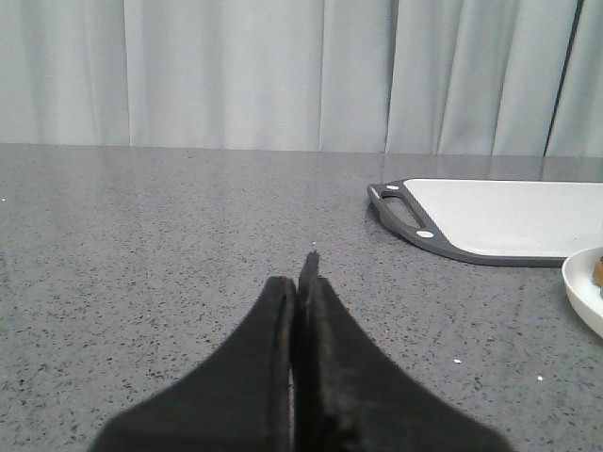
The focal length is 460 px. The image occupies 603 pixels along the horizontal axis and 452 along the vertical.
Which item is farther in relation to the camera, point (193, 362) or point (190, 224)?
point (190, 224)

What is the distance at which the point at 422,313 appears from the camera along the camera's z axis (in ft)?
1.04

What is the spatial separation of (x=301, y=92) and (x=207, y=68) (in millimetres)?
153

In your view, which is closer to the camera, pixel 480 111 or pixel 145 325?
pixel 145 325

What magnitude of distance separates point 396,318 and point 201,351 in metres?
0.13

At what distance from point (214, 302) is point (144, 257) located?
98 millimetres

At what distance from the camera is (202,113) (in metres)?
0.76

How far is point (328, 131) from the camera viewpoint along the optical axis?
2.570 ft

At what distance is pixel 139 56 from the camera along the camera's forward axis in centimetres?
72.5

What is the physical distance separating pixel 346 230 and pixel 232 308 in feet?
0.57

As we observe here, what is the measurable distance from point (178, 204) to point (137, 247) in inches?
4.55

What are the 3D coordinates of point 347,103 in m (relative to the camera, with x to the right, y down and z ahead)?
(0.075, -0.170, 0.769)

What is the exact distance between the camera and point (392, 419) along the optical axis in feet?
0.20

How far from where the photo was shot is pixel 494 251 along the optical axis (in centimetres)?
40.1

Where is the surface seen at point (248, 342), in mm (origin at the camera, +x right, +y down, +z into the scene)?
(-10, 25, 85)

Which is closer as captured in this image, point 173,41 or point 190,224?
point 190,224

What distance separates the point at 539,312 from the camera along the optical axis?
1.060 ft

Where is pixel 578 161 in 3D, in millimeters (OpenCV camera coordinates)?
(465, -73, 783)

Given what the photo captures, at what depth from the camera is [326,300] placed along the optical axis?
10.6 centimetres

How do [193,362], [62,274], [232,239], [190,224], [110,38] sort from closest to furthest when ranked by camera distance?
1. [193,362]
2. [62,274]
3. [232,239]
4. [190,224]
5. [110,38]

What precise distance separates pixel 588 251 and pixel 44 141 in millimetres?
774

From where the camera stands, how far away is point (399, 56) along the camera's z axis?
743 mm

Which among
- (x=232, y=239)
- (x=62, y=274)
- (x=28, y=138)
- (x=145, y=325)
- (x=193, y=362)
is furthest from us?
(x=28, y=138)
